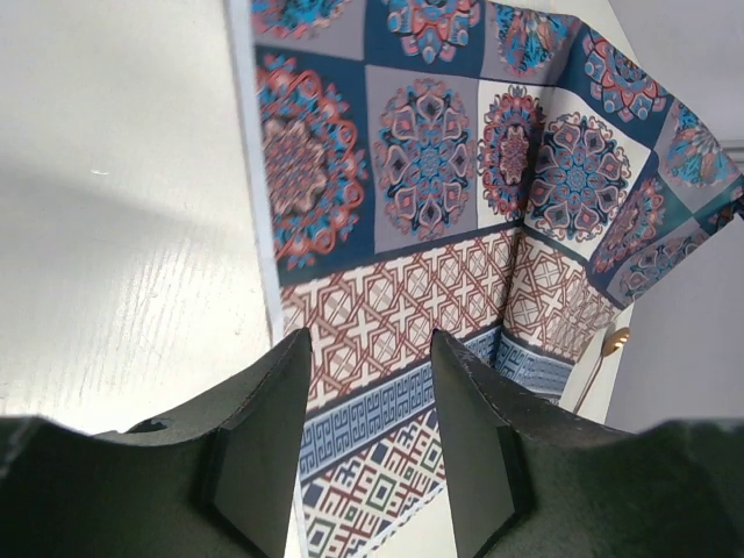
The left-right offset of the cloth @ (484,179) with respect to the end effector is nine centimetres right.
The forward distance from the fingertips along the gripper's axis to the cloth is twenty-two centimetres.
